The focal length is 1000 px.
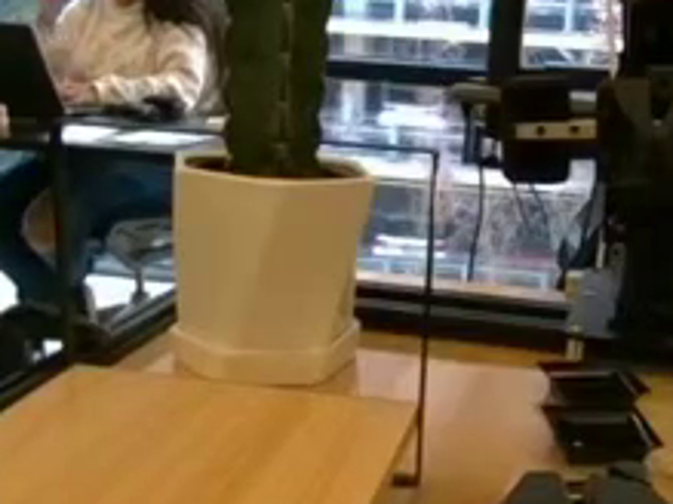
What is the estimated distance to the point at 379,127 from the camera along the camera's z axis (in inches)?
131.43

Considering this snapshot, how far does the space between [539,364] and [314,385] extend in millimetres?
165

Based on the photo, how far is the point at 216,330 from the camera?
26.24 inches

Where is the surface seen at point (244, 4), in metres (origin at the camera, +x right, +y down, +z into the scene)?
(-0.054, -0.151, 0.644)

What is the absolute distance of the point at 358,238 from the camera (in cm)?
68.2

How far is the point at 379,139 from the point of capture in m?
3.340

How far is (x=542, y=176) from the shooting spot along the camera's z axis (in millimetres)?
619

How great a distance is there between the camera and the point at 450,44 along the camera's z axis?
325.8 cm

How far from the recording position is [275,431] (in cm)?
52.3

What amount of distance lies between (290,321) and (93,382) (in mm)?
134

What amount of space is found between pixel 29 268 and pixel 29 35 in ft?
2.182

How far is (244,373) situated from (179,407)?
0.373 ft

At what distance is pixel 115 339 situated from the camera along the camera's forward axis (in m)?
0.691

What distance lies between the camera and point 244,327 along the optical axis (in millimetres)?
658

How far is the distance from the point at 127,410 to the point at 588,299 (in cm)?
39.4

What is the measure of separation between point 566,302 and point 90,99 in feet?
5.705

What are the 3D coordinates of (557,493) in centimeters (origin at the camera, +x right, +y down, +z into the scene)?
(2.2, 2.4, 9.5)

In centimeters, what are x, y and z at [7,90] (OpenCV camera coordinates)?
(-64.4, -31.5, 211.9)
